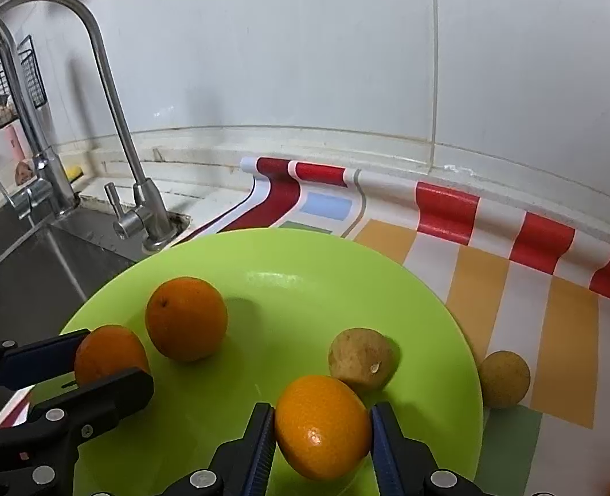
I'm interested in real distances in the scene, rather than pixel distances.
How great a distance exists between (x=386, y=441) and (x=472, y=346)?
100 mm

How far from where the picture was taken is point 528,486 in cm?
9.9

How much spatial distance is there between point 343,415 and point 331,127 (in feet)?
0.75

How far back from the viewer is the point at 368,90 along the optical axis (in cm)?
23.7

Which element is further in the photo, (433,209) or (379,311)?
(433,209)

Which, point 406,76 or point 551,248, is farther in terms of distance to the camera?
point 406,76

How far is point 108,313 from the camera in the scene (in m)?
0.19

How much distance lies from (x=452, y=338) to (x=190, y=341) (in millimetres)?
121

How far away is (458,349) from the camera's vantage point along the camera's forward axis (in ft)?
0.47

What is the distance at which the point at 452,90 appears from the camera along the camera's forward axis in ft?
0.67

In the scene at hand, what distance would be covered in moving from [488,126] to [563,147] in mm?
53

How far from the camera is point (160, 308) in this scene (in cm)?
15.5

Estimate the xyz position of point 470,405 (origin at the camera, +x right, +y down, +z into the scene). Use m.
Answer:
(0.067, 0.061, 0.120)

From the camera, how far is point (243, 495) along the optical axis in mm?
66

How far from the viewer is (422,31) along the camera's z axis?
0.19 m

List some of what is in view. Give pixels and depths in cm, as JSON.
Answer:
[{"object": "brownish fruit", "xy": [362, 358], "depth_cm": 13.7}, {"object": "striped mat", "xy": [575, 325], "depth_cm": 16.3}, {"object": "brighter orange", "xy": [321, 426], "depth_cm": 9.6}]

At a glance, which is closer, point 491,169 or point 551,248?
point 551,248

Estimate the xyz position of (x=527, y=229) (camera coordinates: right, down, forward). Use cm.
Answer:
(14.0, -1.8, 19.4)
